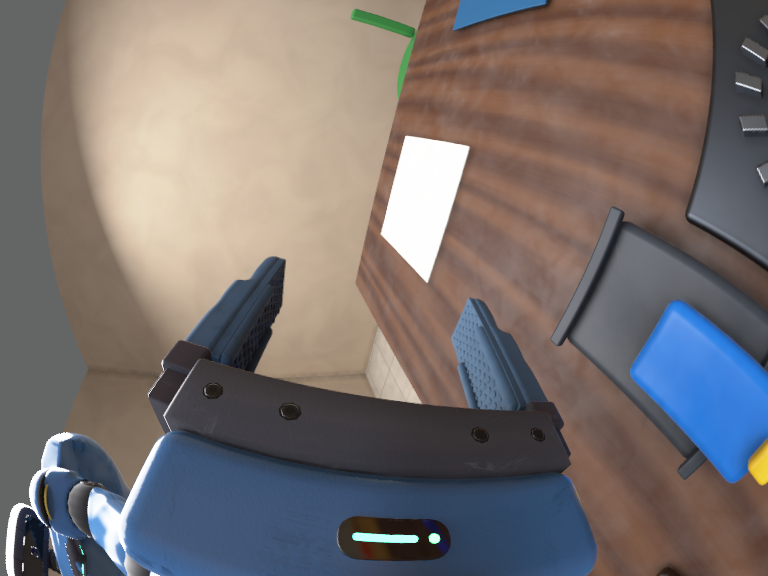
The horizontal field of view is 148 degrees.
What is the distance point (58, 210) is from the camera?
3.355ft

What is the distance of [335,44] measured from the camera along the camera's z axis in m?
1.257

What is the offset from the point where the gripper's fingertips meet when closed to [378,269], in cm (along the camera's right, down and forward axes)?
(-0.6, -4.4, 44.7)

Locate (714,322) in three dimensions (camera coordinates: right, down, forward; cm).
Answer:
(18.2, 1.9, 8.9)

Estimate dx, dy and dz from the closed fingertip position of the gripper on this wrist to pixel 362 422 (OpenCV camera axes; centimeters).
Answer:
(0.1, 2.1, -9.5)

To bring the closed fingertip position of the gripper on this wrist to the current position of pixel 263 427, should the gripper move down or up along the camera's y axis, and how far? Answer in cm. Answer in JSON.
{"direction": "down", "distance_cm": 2.0}

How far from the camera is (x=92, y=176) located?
1.067 metres

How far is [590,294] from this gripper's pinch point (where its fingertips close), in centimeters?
15.2

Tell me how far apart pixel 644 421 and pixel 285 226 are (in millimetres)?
1838

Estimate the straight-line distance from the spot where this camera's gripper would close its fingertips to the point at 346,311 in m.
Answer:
2.088

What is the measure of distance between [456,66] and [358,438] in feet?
1.600

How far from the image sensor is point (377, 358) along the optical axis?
2399 mm

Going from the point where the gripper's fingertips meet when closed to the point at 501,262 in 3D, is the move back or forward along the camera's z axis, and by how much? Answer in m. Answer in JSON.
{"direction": "forward", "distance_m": 0.145}

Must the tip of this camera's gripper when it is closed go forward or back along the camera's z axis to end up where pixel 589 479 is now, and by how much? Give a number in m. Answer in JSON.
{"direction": "forward", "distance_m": 0.020}

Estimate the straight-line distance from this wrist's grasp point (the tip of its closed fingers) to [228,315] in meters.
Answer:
0.078

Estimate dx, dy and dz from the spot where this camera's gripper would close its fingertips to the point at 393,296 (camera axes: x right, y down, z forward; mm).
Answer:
(22, 8, 381)

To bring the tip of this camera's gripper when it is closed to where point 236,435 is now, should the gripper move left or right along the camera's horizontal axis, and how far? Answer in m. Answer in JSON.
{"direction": "left", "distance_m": 0.023}

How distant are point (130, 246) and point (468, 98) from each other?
6.562 feet

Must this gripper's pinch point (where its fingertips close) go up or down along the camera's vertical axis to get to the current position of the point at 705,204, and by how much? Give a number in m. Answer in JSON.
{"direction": "up", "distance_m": 0.059}

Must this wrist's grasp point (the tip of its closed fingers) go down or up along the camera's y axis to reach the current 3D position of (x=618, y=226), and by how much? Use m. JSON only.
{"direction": "up", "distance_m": 0.047}
